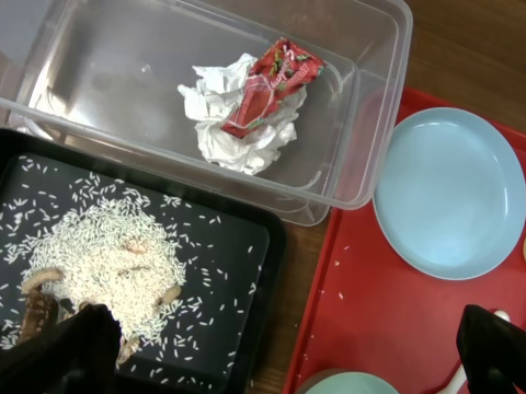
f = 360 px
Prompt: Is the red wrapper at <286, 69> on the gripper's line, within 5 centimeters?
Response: yes

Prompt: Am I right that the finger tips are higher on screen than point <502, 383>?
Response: yes

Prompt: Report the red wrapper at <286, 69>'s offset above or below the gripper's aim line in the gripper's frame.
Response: up: 3.3 centimeters

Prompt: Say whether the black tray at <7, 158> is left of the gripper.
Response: yes

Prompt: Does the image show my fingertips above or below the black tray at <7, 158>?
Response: below

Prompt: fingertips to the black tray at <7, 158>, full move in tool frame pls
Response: left: 24.9 centimeters, down: 3.3 centimeters, forward: 22.2 centimeters

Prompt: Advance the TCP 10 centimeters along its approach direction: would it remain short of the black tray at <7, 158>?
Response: yes

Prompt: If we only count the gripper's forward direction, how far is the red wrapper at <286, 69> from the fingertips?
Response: 29.4 centimeters

